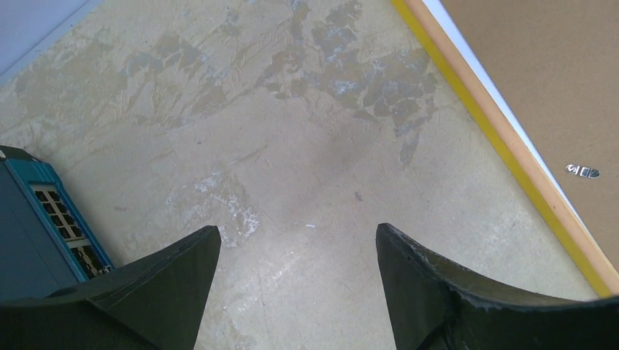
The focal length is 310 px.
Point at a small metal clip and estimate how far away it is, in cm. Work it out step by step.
Pixel: (581, 171)
Edges: (565, 167), (599, 175)
Apparent span = sqrt((599 - 565)^2 + (175 - 167)^2) = 35 px
Physical span: about 3.1 cm
Depth = focal length * physical span / apparent span = 310 * 3.1 / 35 = 27.5 cm
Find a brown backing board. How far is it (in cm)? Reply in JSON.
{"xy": [540, 65], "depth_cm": 29.7}
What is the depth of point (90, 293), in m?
0.068
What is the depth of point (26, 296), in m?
0.271
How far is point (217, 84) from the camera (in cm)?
31.6
